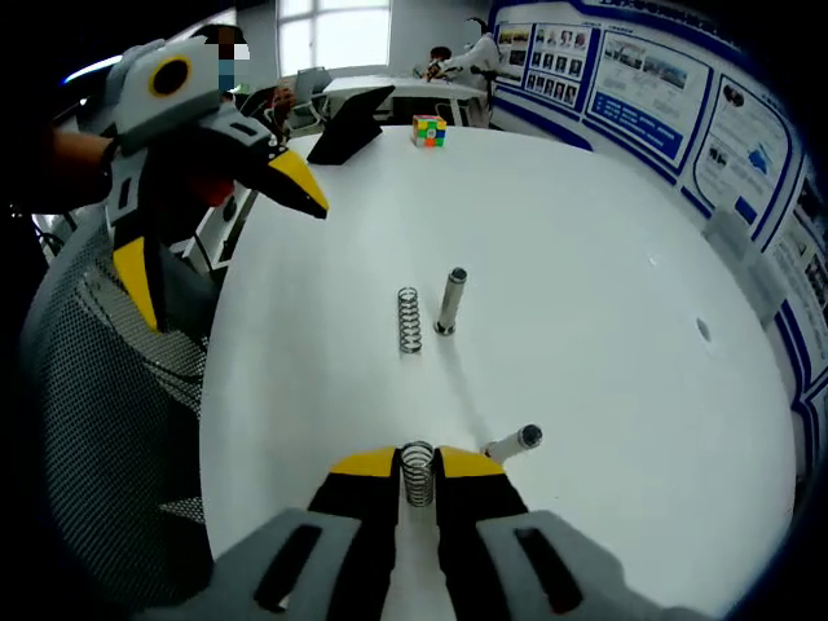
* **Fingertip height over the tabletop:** 33 millimeters
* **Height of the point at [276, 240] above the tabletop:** 0 millimeters
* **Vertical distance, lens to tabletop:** 171 millimeters
